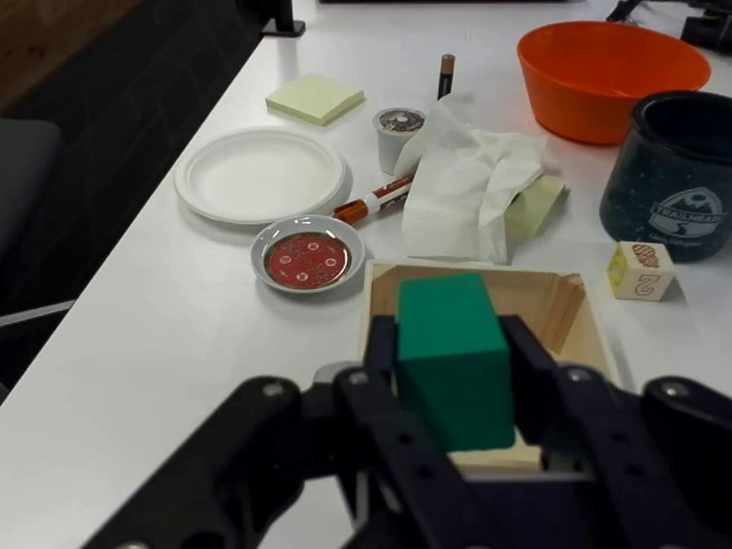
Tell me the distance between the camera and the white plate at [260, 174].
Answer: 20.1 inches
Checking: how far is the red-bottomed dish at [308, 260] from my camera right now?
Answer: 16.7 inches
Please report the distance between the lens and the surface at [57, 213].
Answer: 64.7 inches
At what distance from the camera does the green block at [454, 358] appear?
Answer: 5.7 inches
